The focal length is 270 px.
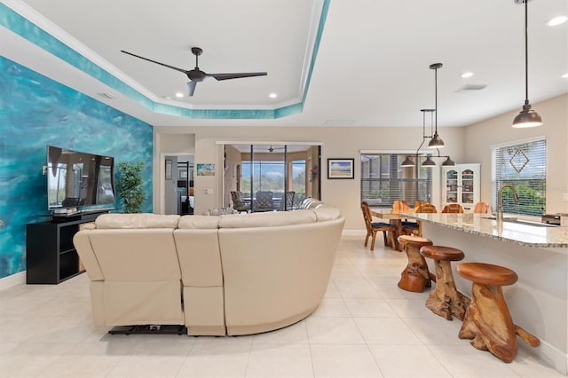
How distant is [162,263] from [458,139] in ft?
24.5

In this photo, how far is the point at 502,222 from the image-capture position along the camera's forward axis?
2654 millimetres

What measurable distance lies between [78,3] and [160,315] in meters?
3.17

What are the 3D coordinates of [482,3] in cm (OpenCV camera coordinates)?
(168, -157, 225)

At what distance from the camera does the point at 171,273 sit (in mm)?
2086

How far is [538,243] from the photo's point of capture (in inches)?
65.3

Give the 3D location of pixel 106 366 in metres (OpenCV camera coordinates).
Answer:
(-1.25, 1.24, 1.86)

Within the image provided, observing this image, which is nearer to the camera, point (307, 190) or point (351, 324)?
point (351, 324)

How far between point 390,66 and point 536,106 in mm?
3432

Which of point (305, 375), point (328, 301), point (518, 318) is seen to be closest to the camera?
point (305, 375)

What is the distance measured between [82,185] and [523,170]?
785 cm

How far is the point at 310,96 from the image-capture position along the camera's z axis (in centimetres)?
452

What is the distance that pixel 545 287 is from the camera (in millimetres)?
1908

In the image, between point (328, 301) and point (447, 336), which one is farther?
point (328, 301)

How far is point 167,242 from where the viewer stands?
1983mm

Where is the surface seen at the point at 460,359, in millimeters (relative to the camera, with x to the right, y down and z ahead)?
(1284, 1245, 1937)

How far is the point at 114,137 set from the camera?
5.30 meters

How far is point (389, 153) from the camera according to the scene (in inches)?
270

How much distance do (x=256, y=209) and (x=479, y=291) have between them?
5515 mm

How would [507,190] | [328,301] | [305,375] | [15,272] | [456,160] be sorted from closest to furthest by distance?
[305,375] → [328,301] → [15,272] → [507,190] → [456,160]

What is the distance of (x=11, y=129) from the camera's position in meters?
3.38

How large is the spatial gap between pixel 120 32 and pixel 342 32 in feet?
8.65

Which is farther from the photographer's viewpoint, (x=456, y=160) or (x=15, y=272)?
(x=456, y=160)
